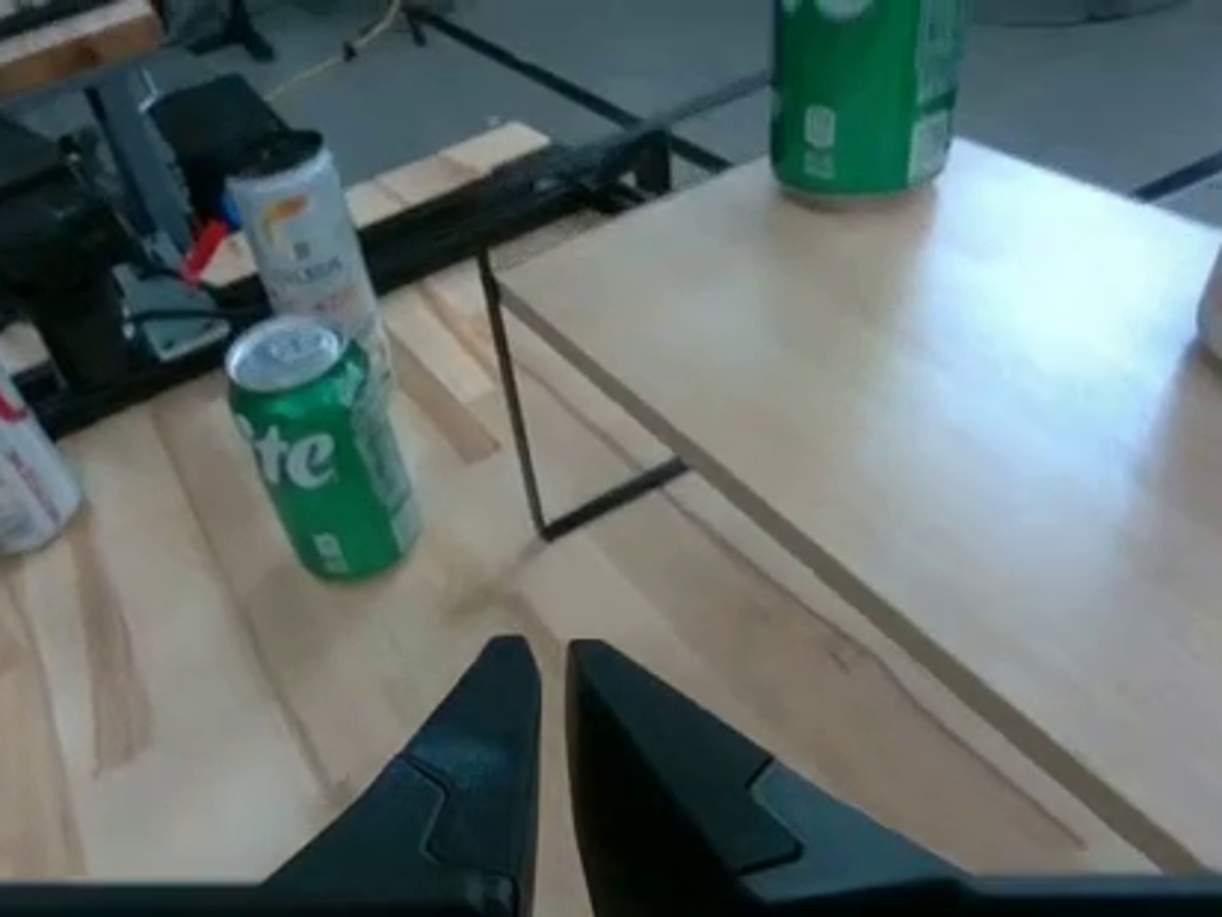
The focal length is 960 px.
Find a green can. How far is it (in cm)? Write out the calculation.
Position in the image: (868, 54)
Opposite edges: (776, 102), (954, 102)
Apparent span = 954 − 776 = 178 px
True span ≈ 5.9 cm
Depth = focal length × true span ÷ apparent span = 960 × 5.9 ÷ 178 = 31.8 cm
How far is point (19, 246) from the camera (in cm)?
54.0
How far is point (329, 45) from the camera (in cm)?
366.3
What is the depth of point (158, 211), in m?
1.691
